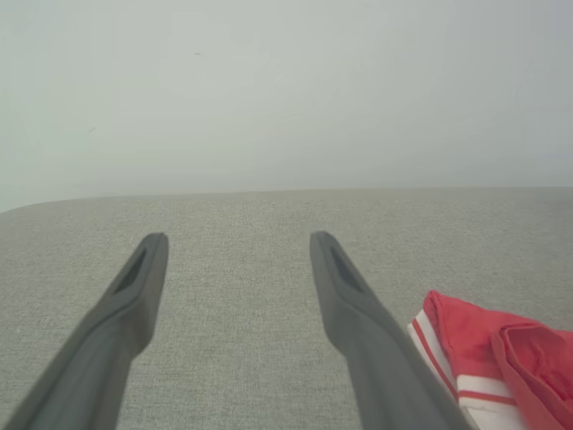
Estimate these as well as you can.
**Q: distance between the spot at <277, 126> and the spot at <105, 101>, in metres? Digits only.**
0.314

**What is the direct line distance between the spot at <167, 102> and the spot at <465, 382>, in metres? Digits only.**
0.597

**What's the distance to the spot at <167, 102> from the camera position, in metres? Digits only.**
0.622

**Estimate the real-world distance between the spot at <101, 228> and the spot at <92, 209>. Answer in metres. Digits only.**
0.068

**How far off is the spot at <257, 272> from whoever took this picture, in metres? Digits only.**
0.320

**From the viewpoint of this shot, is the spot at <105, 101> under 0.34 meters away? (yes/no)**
no

